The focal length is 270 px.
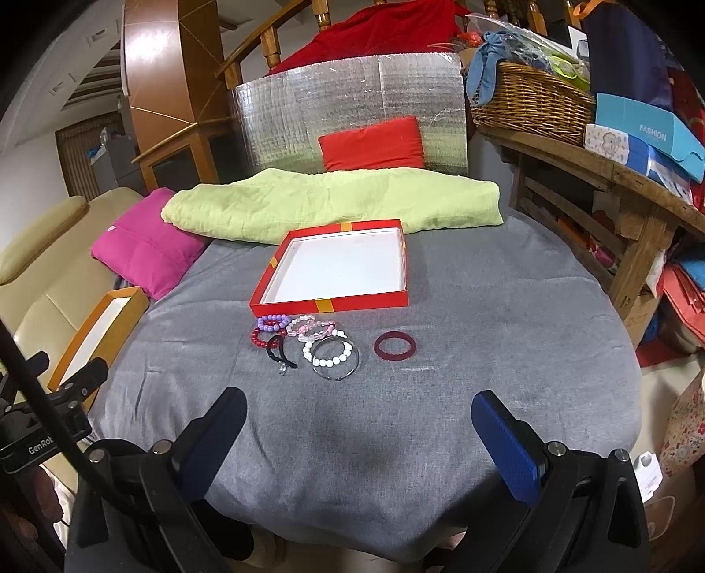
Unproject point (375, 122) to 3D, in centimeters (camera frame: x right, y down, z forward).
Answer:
(7.4, -77.4, 91.7)

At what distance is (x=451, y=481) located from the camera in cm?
22.5

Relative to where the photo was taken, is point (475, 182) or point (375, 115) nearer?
point (475, 182)

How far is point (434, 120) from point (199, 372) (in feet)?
3.745

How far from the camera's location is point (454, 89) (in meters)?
0.742

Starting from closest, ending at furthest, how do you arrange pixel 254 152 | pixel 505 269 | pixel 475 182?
pixel 505 269 → pixel 475 182 → pixel 254 152

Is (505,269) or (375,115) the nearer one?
(505,269)

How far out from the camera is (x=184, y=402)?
13.00 inches

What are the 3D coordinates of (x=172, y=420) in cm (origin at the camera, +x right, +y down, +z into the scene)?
(-27.7, 16.4, 31.1)

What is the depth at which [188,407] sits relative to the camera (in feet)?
1.062

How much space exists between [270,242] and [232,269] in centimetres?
11.8

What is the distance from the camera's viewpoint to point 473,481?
0.721ft

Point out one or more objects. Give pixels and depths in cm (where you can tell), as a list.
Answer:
- light green blanket [335, 205]: 61.0 cm
- white bead bracelet [328, 353]
- magenta cushion [148, 251]: 56.6 cm
- grey tablecloth [485, 309]: 38.4 cm
- red tray [335, 269]: 50.8 cm
- purple bead bracelet [272, 323]

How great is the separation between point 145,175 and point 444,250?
4.413 ft

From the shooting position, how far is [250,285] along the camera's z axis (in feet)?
1.730

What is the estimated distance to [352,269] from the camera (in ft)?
1.645

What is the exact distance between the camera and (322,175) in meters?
0.857

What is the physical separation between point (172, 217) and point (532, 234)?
930mm
